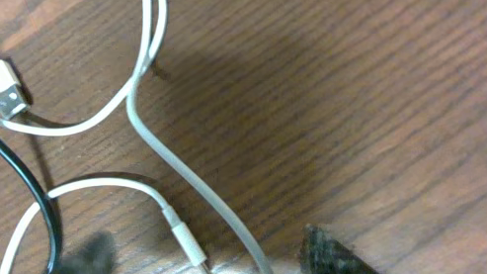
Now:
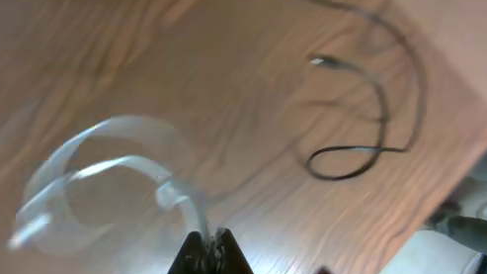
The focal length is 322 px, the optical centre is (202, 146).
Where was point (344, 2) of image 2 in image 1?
out of view
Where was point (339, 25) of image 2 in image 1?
out of view
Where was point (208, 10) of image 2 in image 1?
out of view
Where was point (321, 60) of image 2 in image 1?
out of view
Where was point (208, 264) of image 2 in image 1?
on the gripper
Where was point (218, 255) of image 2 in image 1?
on the gripper
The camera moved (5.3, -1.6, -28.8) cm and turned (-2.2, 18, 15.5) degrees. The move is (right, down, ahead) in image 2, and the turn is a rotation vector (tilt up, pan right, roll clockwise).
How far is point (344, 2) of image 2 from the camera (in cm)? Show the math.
Match in image 1: out of view, so can't triangulate
Depth by eye ≈ 45.3 cm
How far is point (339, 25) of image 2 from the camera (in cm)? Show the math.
Match in image 1: out of view, so can't triangulate
Depth by eye ≈ 45.2 cm
